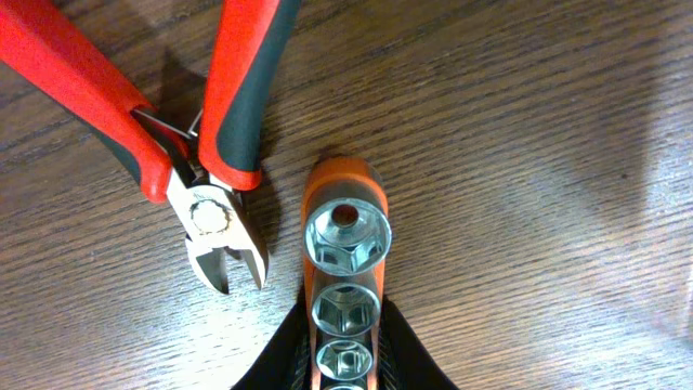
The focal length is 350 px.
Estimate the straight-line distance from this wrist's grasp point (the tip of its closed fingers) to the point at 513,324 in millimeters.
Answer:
48

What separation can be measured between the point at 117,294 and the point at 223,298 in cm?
2.9

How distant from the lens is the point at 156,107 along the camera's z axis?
74mm

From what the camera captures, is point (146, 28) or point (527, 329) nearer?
point (146, 28)

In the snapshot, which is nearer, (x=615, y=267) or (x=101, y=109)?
(x=101, y=109)

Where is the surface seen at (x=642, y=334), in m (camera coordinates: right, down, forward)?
(0.084, 0.039, 0.099)

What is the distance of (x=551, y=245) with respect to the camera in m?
0.088

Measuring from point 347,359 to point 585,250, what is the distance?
0.214ft

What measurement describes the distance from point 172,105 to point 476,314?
9.2 centimetres

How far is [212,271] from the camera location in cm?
8.1

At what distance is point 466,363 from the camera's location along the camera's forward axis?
0.104 meters

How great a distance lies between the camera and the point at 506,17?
67mm

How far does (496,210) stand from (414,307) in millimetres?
34

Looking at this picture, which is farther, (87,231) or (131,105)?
(87,231)

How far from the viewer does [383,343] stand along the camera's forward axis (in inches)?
2.92

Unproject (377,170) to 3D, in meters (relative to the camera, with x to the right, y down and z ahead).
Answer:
(0.007, -0.006, 0.080)

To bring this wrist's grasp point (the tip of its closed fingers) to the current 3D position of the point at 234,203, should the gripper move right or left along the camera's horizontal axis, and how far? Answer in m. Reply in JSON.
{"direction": "left", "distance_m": 0.023}

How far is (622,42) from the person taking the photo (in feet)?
0.226

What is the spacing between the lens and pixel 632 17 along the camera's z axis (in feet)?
0.220

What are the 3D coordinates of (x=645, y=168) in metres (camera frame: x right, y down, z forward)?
(0.068, -0.006, 0.079)

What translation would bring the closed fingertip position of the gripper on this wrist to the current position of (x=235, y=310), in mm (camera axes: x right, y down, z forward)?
(-30, -2, 1)

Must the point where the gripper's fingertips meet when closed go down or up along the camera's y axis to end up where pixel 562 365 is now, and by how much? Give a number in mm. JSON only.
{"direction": "down", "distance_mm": 17}

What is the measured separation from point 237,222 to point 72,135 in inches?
1.66

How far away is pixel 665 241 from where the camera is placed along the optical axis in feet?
0.285
